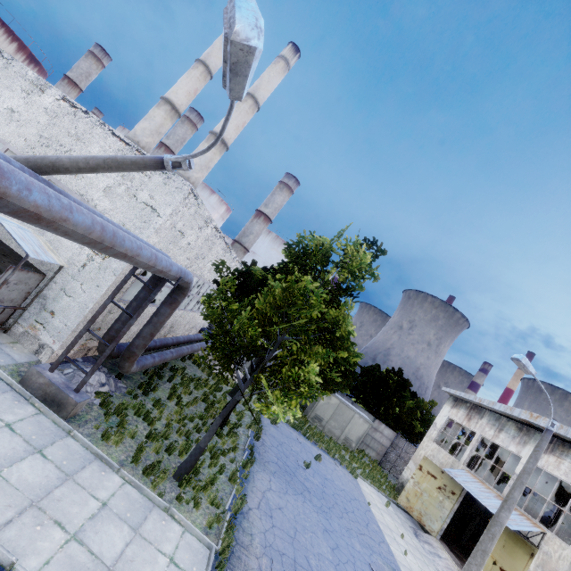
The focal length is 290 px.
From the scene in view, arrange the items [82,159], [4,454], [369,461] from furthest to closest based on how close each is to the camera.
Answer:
[369,461] > [4,454] > [82,159]

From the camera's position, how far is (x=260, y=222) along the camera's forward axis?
262 feet

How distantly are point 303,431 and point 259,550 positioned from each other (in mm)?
14009

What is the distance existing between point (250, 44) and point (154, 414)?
12354 millimetres

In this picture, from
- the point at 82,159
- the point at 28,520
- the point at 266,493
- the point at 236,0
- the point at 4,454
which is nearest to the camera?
the point at 236,0

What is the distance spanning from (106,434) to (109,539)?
2.87m

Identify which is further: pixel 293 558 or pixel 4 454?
pixel 293 558

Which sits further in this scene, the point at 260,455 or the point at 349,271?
the point at 260,455

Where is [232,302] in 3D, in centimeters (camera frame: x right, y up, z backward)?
(-169, -55, -910)

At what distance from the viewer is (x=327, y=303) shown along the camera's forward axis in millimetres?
10438

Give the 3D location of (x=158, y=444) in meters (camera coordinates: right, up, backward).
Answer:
(-4.17, -5.23, -9.37)

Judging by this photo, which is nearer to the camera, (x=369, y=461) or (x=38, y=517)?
(x=38, y=517)

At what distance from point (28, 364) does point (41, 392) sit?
1.69 meters

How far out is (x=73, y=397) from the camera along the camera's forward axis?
8211mm

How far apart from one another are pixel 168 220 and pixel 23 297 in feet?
18.1

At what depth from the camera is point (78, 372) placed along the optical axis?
9781mm

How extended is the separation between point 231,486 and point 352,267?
902 cm

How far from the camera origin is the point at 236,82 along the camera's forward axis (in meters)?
3.11

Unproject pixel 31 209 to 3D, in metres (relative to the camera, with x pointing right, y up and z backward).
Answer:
(-3.29, 0.99, -3.70)

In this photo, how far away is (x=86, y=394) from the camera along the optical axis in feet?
28.4

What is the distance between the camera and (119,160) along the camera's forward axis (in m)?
4.79

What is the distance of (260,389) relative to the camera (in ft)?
33.6

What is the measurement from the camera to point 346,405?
88.8ft
